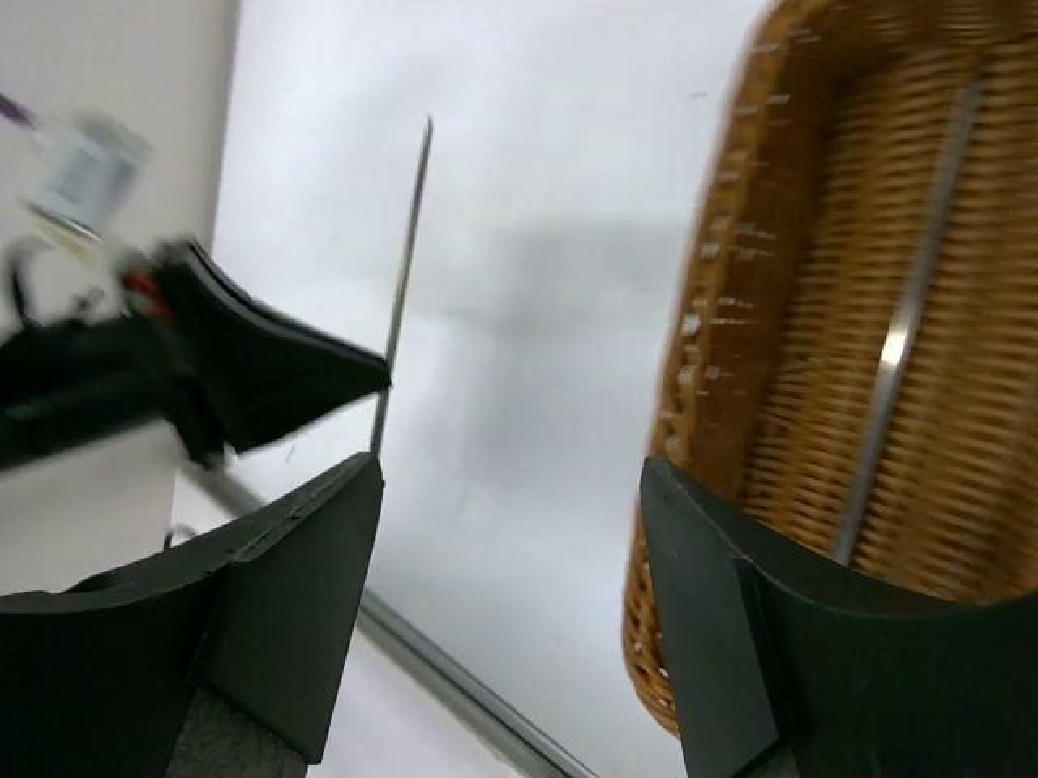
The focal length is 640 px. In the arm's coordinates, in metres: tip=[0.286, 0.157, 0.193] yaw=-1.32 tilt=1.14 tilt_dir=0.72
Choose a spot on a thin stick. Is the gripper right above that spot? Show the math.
Thin stick: at (905, 333)
Where the gripper would land: (800, 451)
Offset right in the image: about 0.043 m
Offset up in the image: about 0.046 m
Image right, in the arm's axes = (cos(yaw), sin(yaw)) = (cos(-1.32), sin(-1.32)) = (0.248, -0.969)
Image up, in the arm's axes = (-sin(yaw), cos(yaw)) = (0.969, 0.248)
Move = offset right * image right + offset up * image up = 0.043 * (0.248, -0.969) + 0.046 * (0.969, 0.248) = (0.055, -0.030) m
New position = tip + move = (0.286, 0.157) + (0.055, -0.030) = (0.341, 0.127) m
Length of the move = sqrt(0.055^2 + (-0.030)^2) = 0.063 m
Lined up (within 0.02 m)? 0.063 >= 0.02, so no
